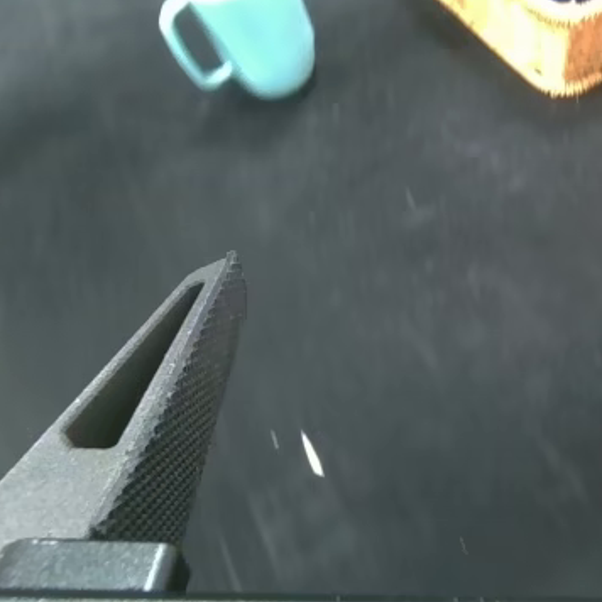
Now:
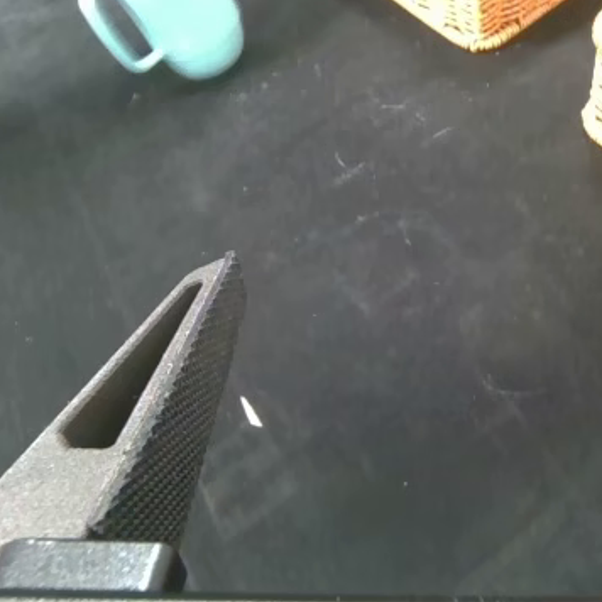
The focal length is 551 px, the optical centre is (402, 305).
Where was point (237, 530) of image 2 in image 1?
[293, 574]
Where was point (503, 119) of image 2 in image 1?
[579, 174]
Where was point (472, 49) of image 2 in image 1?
[552, 95]
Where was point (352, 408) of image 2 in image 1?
[413, 463]
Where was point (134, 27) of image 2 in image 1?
[204, 38]
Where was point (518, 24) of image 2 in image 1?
[601, 72]
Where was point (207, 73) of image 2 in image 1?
[276, 94]
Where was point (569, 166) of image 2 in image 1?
out of view
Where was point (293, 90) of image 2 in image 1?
[365, 118]
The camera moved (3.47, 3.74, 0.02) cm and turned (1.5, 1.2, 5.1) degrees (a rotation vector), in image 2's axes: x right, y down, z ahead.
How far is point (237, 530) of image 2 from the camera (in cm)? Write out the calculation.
Match in image 1: (293, 574)
Lens distortion: small
Corrected for the turn = (293, 574) rotated by (-1.5, -1.2, -5.1) degrees = (305, 603)
Shift in y = 603 - 530 = 73 px
Pixels from centre = 603 - 305 = 298 px
Depth = (focal length * move down - pixels from centre * move ahead) / shift = (551 * 3.74 - 298 * 0.02) / 73 = (2060.74 - 5.96) / 73 = 2054.78 / 73 = 28.1 cm
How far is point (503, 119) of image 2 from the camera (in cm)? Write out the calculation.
Match in image 1: (579, 174)
Lens distortion: small
Corrected for the turn = (579, 174) rotated by (-1.5, -1.2, -5.1) degrees = (554, 175)
Shift in y = 175 - 119 = 56 px
Pixels from centre = 175 - 305 = -130 px
Depth = (focal length * move down - pixels from centre * move ahead) / shift = (551 * 3.74 - (-130) * 0.02) / 56 = (2060.74 - (-2.6)) / 56 = 2063.34 / 56 = 36.8 cm
